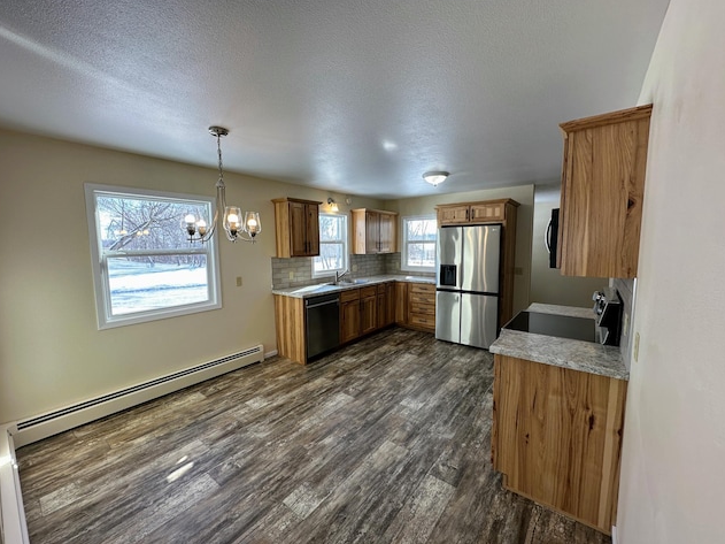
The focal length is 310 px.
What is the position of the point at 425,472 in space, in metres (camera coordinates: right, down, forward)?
(0.44, 1.37, 2.11)

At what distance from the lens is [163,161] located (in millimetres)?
3156

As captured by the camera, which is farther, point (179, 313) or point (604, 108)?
point (179, 313)

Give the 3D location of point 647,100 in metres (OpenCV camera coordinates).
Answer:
(1.43, -0.86, 1.54)

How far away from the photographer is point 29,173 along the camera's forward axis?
241cm

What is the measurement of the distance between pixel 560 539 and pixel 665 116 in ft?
6.71

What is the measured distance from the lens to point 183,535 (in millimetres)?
1677

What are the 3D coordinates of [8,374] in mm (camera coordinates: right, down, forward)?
(-2746, 794, 2403)

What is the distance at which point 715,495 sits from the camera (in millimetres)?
544

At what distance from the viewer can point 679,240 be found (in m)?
0.84

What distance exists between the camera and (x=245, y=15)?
47.4 inches

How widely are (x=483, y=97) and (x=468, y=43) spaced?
0.58 meters

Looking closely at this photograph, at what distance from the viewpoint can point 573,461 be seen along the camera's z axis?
1715mm

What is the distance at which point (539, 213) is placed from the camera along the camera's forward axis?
672cm

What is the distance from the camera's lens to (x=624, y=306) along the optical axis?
178 cm

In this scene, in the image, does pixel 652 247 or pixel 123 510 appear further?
pixel 123 510

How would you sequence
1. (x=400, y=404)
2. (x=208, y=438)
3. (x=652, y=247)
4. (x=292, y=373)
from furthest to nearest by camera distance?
(x=292, y=373)
(x=400, y=404)
(x=208, y=438)
(x=652, y=247)

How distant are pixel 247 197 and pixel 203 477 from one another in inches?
117

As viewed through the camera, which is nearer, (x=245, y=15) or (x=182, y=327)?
(x=245, y=15)

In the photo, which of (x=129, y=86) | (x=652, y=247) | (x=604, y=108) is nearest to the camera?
(x=652, y=247)

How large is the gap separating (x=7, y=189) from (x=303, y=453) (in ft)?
9.79

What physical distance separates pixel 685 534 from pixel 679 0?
152 centimetres

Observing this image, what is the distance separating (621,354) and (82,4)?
2.95 meters
